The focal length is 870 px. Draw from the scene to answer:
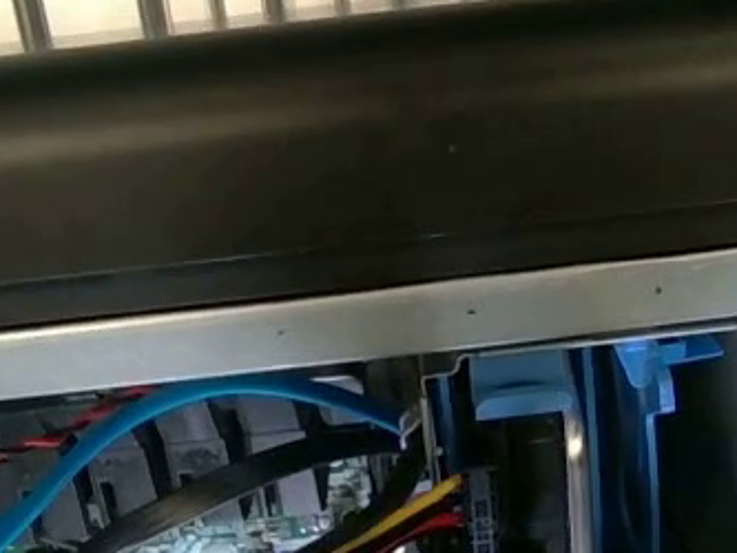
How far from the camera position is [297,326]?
0.425ft

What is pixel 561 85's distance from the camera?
117mm

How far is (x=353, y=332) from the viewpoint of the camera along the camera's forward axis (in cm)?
13.0

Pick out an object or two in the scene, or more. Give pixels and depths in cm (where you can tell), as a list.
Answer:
- blue data cable (29,507)
- case (306,138): 11.9 cm

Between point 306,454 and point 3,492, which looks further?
point 3,492

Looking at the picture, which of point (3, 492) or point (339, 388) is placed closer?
point (339, 388)

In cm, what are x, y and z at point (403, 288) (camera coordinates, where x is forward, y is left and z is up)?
(12.8, -0.5, -0.2)

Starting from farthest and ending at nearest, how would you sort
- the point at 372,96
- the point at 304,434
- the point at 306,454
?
the point at 304,434, the point at 306,454, the point at 372,96

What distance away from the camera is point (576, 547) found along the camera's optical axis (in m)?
0.164

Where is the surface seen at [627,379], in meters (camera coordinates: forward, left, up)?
(0.173, -0.052, -0.021)

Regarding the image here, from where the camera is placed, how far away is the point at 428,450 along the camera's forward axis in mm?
154

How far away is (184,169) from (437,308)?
4.1 centimetres

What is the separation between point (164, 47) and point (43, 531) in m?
0.155

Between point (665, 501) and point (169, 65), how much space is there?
14.4cm

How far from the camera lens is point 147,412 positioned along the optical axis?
0.184 meters

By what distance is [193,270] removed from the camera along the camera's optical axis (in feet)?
0.414

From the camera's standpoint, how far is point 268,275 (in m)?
0.127
